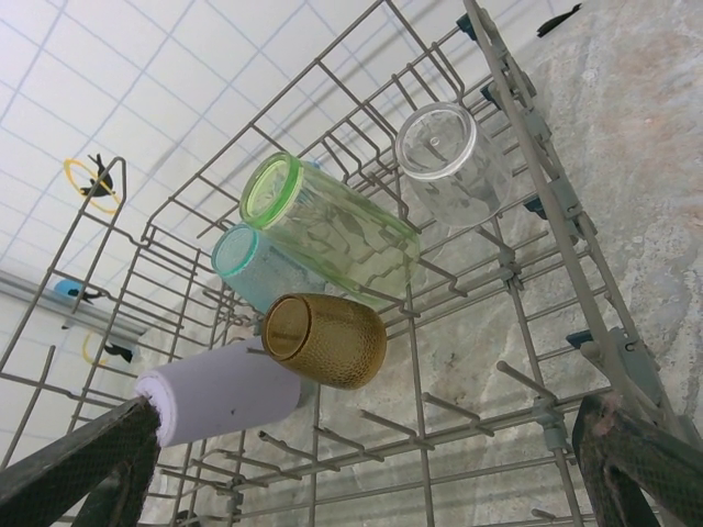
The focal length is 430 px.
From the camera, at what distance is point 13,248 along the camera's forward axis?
75.5 centimetres

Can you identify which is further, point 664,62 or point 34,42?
point 34,42

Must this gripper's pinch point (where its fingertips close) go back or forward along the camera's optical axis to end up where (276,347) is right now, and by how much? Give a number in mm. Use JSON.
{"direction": "forward", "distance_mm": 214}

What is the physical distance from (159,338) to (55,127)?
0.411 m

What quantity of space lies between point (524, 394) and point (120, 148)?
60.5cm

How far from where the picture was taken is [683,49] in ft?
1.113

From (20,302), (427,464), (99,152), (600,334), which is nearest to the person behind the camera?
(600,334)

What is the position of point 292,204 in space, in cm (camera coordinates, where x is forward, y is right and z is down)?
(29.6, -4.3, -4.1)

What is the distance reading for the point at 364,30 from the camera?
49.3 cm

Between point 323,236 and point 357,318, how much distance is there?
6.7cm

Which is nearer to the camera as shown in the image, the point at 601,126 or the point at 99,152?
the point at 601,126

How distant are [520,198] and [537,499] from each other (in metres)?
0.226

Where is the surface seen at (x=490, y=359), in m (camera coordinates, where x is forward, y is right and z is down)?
(0.327, 0.103, 0.073)

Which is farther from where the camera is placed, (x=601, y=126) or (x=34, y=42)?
(x=34, y=42)

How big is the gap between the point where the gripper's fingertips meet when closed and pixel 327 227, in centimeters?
22.8

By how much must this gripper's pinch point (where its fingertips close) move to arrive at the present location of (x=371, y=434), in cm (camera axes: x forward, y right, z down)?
(27.6, 1.2, 11.2)

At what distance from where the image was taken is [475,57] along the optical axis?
20.36 inches

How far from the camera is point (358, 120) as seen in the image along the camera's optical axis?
0.580m

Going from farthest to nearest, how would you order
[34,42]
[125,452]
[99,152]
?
[99,152] > [34,42] > [125,452]

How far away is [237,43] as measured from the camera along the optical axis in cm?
50.2

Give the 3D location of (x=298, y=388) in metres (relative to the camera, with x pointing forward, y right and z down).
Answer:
(0.411, -0.055, 0.119)

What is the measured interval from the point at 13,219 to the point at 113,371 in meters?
0.360

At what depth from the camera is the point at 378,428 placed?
0.369m

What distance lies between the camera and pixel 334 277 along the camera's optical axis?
1.146 ft

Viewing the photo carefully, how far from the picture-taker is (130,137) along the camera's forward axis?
1.947 feet

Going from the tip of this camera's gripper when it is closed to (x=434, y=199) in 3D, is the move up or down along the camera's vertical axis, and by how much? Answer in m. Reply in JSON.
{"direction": "up", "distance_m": 0.081}

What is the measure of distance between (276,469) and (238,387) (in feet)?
0.351
